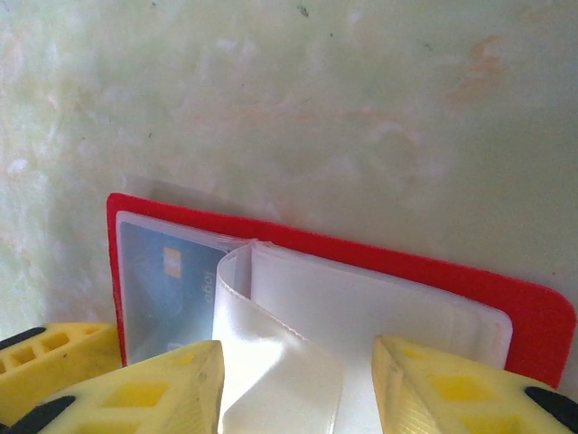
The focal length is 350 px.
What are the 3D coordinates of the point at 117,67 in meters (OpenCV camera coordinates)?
(-0.073, -0.063, 0.146)

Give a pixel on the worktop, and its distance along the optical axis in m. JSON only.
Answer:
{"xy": [361, 108], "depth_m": 0.094}

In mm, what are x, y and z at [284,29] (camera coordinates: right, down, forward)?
(-2, -55, 102)

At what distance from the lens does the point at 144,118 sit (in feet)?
0.467

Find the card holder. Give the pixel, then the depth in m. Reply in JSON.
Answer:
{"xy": [506, 299], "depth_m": 0.082}

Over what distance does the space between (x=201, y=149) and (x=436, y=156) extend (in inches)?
3.18

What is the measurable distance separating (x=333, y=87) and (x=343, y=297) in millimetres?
59

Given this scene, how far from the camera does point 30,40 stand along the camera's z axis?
181 mm

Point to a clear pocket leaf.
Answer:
(281,344)

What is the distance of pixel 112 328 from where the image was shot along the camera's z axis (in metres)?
0.168

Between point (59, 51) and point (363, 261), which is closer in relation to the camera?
point (363, 261)

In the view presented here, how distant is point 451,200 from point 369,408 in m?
0.063

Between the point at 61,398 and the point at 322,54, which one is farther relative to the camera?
the point at 322,54

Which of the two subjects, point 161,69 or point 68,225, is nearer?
point 161,69

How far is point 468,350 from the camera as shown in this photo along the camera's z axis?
8.6 cm

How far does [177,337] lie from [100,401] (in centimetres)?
7.5

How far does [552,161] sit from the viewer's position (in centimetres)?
7.4

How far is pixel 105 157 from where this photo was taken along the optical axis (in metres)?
0.162

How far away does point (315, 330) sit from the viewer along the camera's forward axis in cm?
10.6

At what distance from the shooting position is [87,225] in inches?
7.09
